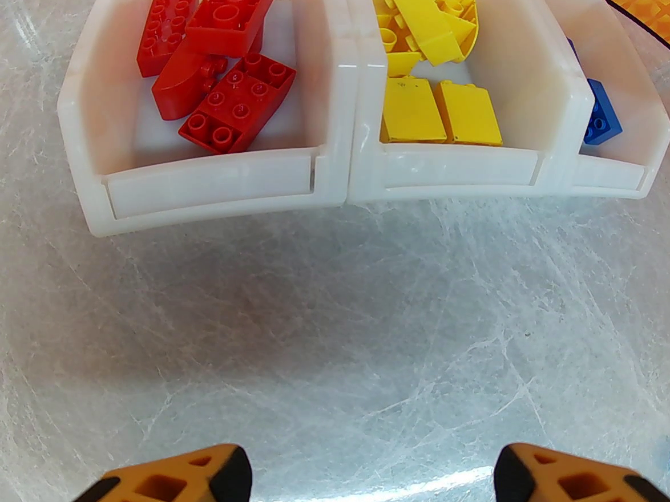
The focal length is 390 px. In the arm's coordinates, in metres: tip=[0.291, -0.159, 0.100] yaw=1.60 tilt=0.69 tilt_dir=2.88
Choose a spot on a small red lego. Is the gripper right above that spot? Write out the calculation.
Small red lego: at (226, 21)
Spot straight below the gripper: (299, 396)
Error right in the picture ≈ -0.051 m
Error up in the picture ≈ 0.169 m
Picture right, in the arm's axes = (cos(yaw), sin(yaw)) = (cos(1.60), sin(1.60)) = (-0.029, 1.000)
Picture up, in the arm's axes = (-sin(yaw), cos(yaw)) = (-1.000, -0.029)
Move = error right · picture right + error up · picture up = -0.051 · (-0.029, 1.000) + 0.169 · (-1.000, -0.029) = (-0.168, -0.056) m
Goal = tip + move = (0.291, -0.159) + (-0.168, -0.056) = (0.123, -0.215) m
Distance to move = √((-0.168)² + (-0.056)²) = 0.177 m
Lined up (within 0.02 m)? 0.177 ≥ 0.02, so no
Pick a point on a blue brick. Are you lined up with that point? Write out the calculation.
Blue brick: at (605, 127)
Spot straight below the gripper: (299, 396)
Error right in the picture ≈ 0.215 m
Error up in the picture ≈ 0.179 m
Picture right, in the arm's axes = (cos(yaw), sin(yaw)) = (cos(1.60), sin(1.60)) = (-0.029, 1.000)
Picture up, in the arm's axes = (-sin(yaw), cos(yaw)) = (-1.000, -0.029)
Move = error right · picture right + error up · picture up = 0.215 · (-0.029, 1.000) + 0.179 · (-1.000, -0.029) = (-0.185, 0.210) m
Goal = tip + move = (0.291, -0.159) + (-0.185, 0.210) = (0.106, 0.051) m
Distance to move = √((-0.185)² + 0.210²) = 0.280 m
Lined up (within 0.02 m)? 0.280 ≥ 0.02, so no
